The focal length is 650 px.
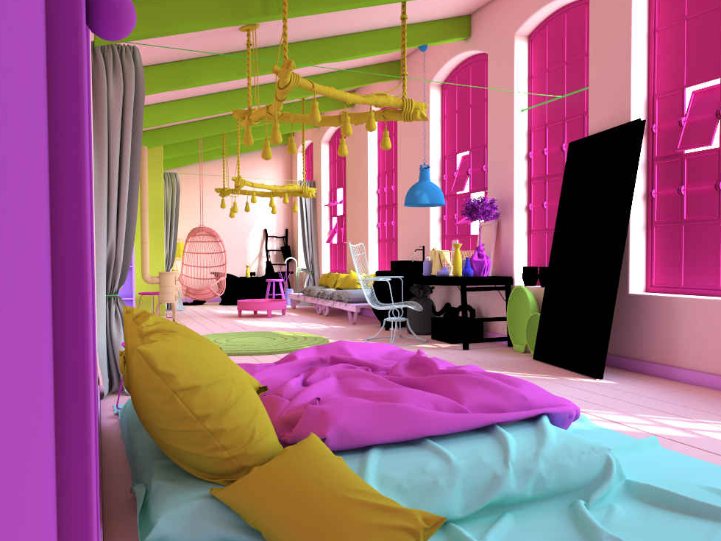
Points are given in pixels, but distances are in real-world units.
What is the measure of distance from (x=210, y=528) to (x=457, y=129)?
25.4ft

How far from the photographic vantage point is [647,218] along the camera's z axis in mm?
5980

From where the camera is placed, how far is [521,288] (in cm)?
714

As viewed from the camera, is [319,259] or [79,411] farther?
[319,259]

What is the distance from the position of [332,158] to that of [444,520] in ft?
40.4

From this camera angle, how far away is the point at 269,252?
52.1 feet

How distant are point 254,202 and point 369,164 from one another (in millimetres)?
2232

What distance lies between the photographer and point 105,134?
5.14 metres

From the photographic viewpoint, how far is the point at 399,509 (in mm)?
2095

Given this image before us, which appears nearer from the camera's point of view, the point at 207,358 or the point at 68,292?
the point at 68,292

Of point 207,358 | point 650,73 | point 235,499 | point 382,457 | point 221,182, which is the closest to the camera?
point 235,499

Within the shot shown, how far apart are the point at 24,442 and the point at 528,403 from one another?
10.5ft

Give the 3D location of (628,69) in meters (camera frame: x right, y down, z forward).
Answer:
(2.42, -1.81, 5.91)

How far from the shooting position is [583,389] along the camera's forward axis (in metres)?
5.12

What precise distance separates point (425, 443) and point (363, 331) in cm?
636

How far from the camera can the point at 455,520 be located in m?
2.51

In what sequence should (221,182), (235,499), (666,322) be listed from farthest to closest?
(221,182), (666,322), (235,499)

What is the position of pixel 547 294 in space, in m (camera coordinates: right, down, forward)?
(1.88, 0.24, 6.56)

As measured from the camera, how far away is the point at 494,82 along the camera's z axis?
7.89 metres

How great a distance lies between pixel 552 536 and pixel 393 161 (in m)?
9.12

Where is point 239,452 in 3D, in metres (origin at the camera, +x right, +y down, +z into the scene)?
(-0.44, 0.66, 2.36)

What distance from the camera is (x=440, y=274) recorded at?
8034mm
